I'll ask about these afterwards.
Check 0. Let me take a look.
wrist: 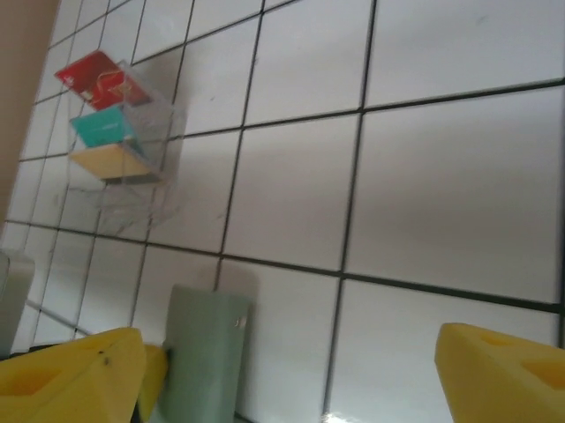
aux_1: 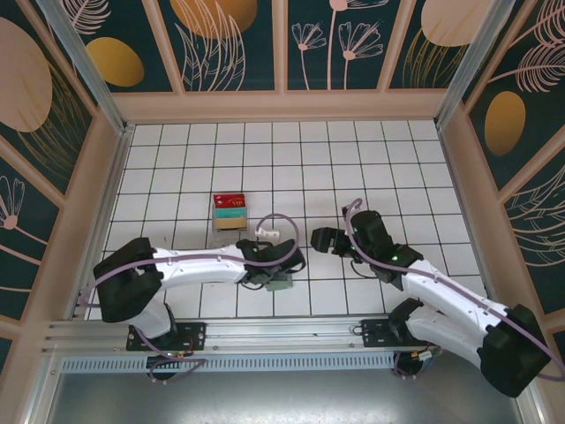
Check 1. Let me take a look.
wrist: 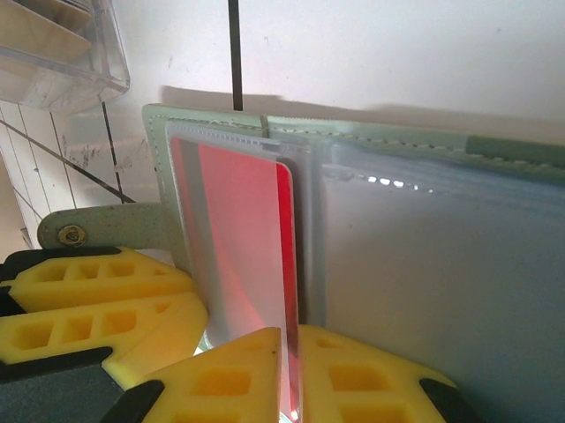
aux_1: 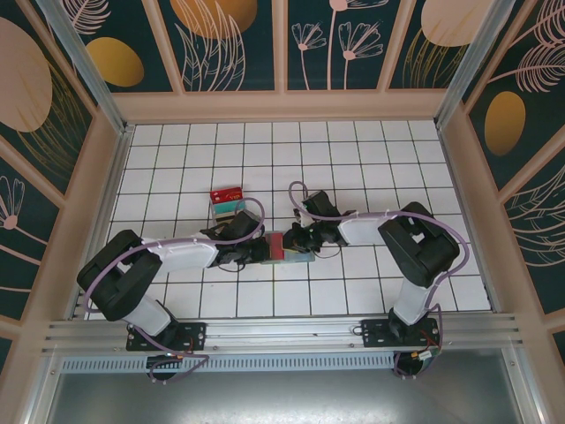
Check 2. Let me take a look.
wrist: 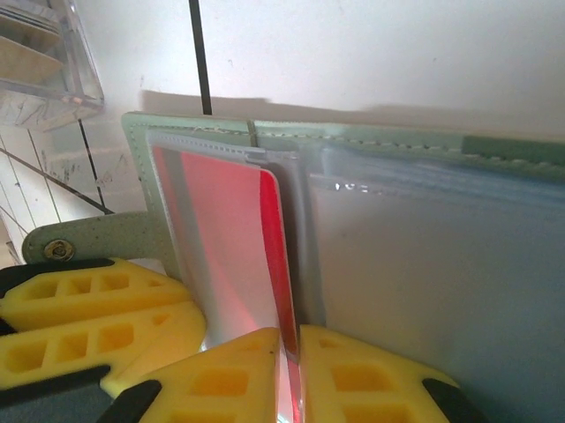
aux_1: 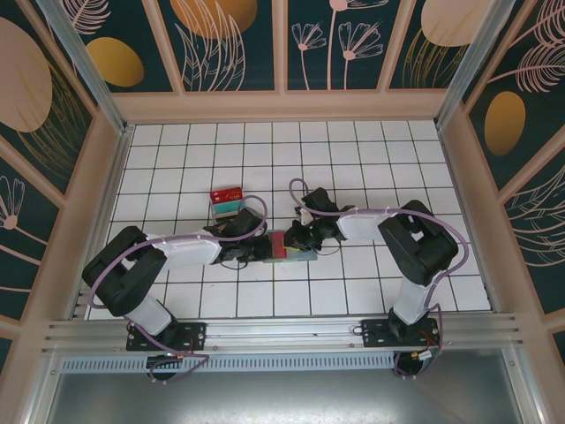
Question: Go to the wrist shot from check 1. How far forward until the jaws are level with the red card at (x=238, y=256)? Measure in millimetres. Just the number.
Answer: 22

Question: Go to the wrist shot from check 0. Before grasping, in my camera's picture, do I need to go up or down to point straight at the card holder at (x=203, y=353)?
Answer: down

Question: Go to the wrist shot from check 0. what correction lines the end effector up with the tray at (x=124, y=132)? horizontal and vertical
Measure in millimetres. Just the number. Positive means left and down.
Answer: [133, -6]

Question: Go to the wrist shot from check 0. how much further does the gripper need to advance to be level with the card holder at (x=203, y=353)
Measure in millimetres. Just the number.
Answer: 90

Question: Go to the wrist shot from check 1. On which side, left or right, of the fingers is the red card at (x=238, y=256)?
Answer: left

